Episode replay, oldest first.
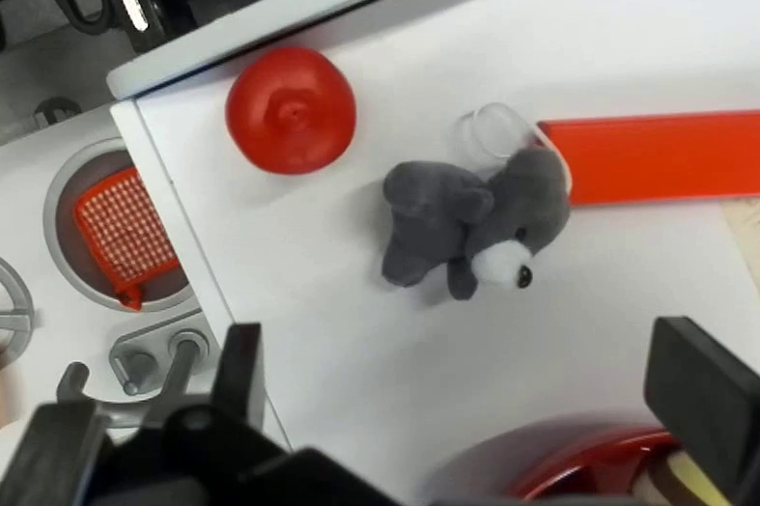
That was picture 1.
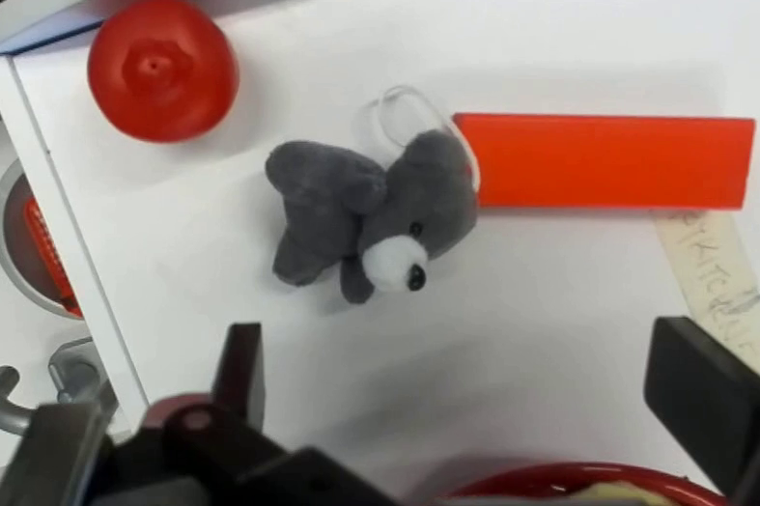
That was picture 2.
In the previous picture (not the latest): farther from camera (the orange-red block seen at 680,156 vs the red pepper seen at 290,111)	The orange-red block.
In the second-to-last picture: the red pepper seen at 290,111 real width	38 mm.
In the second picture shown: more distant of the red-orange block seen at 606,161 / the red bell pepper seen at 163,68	The red-orange block.
